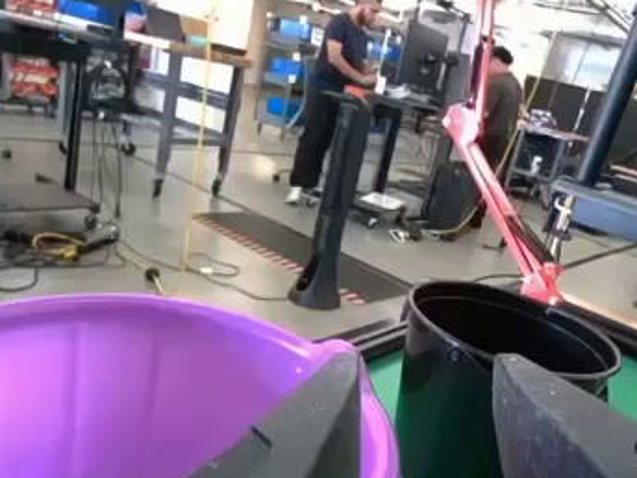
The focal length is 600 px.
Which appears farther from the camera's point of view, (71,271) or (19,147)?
(19,147)

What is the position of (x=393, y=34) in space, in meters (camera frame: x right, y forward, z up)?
(0.621, 4.928, 1.655)

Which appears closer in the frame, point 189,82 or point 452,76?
point 189,82

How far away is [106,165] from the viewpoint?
4.20m

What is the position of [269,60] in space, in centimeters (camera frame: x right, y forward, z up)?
(-42.7, 562.1, 161.7)

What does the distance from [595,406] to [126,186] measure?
4292 mm

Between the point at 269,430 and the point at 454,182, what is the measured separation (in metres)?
4.73

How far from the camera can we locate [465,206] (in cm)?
470.3

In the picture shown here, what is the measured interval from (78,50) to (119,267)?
3.539ft

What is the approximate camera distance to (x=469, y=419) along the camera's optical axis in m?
0.34

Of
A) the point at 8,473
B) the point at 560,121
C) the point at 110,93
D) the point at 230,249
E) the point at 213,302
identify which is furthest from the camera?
the point at 560,121

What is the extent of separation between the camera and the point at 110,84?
4.12 m

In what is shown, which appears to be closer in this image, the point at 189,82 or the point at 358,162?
the point at 358,162

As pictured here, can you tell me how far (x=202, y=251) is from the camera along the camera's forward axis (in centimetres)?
332.0

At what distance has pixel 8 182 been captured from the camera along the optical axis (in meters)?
3.36

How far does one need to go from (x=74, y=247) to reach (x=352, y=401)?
9.948 feet

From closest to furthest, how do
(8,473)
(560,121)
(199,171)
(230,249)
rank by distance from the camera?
(8,473), (230,249), (199,171), (560,121)

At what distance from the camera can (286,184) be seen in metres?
5.24

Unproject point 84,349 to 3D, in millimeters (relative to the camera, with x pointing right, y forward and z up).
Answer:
(-96, 254, -46)

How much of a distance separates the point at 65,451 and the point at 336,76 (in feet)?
13.17

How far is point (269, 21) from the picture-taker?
5.52m

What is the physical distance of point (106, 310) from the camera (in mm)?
257

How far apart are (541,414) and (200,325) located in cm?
20.4
